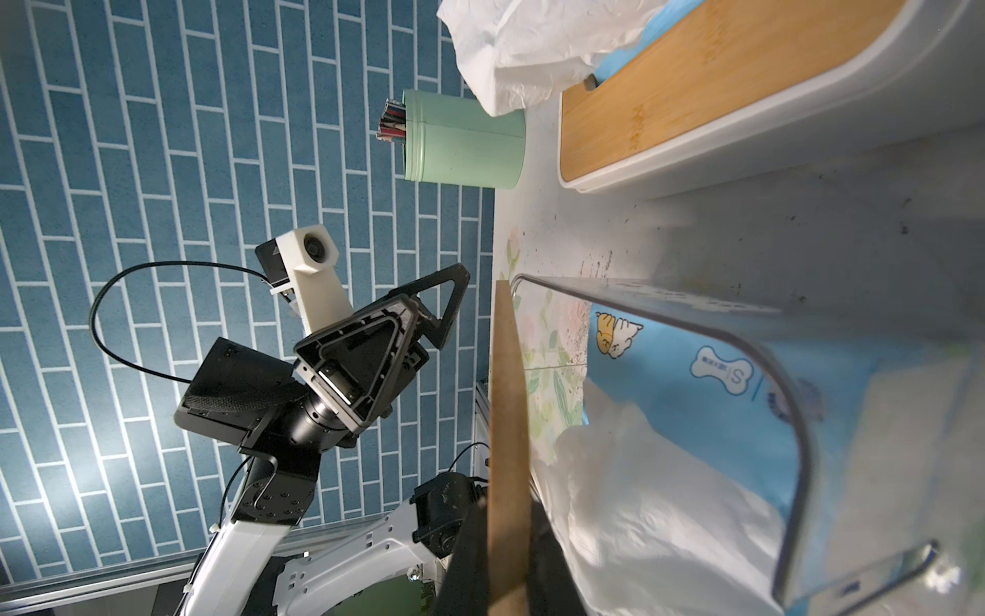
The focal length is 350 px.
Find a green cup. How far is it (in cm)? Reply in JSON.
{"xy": [463, 146], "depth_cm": 44.3}
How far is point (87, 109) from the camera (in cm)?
47.3
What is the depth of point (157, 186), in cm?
51.6
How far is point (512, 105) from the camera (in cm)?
18.7
